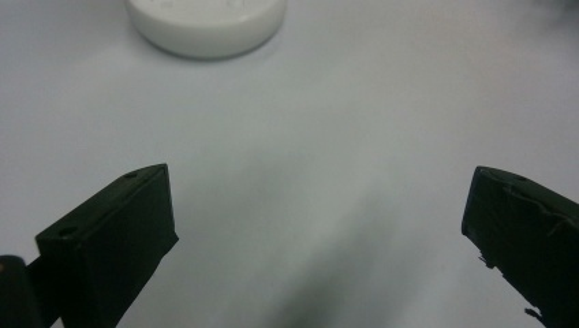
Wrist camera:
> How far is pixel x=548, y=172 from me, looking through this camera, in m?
0.186
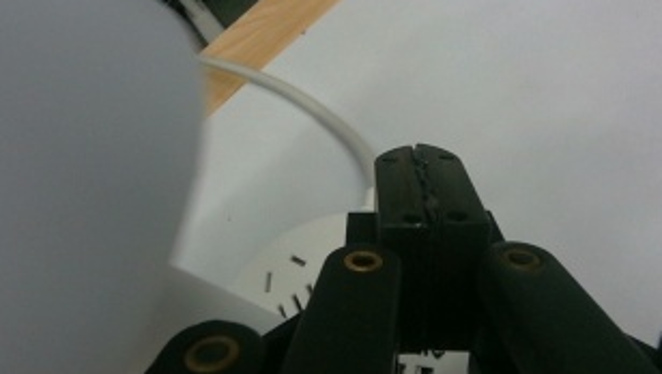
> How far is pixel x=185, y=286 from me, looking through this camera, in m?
0.081
